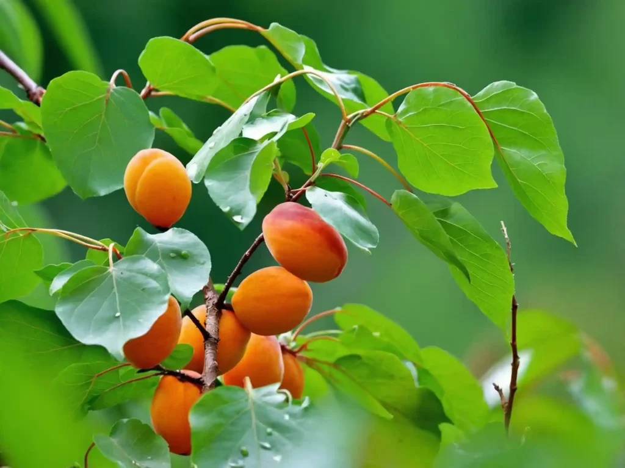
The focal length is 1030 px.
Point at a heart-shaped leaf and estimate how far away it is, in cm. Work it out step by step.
Position in the image: (94, 131)
Edge pixels: (76, 71), (111, 191)
Span in pixels = √((111 − 76)² + (191 − 71)²) = 125 px
True span ≈ 6.4 cm
Depth = focal length × true span ÷ span in pixels = 1030 × 6.4 ÷ 125 = 52.7 cm
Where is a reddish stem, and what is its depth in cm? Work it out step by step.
Position in the image: (359, 185)
Edge pixels: (321, 174), (391, 205)
Span in pixels = √((391 − 321)² + (205 − 174)²) = 77 px
True span ≈ 3.8 cm
Depth = focal length × true span ÷ span in pixels = 1030 × 3.8 ÷ 77 = 50.8 cm
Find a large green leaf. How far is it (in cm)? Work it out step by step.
Position in the image: (528, 152)
Edge pixels: (498, 81), (573, 242)
Span in pixels = √((573 − 498)² + (242 − 81)²) = 178 px
True span ≈ 8.9 cm
Depth = focal length × true span ÷ span in pixels = 1030 × 8.9 ÷ 178 = 51.5 cm
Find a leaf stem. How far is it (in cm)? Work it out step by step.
Position in the image: (381, 162)
Edge pixels: (343, 144), (412, 188)
Span in pixels = √((412 − 343)² + (188 − 144)²) = 82 px
True span ≈ 4.3 cm
Depth = focal length × true span ÷ span in pixels = 1030 × 4.3 ÷ 82 = 54.0 cm
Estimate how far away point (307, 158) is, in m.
0.542
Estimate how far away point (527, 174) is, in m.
0.512
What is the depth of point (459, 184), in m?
0.506
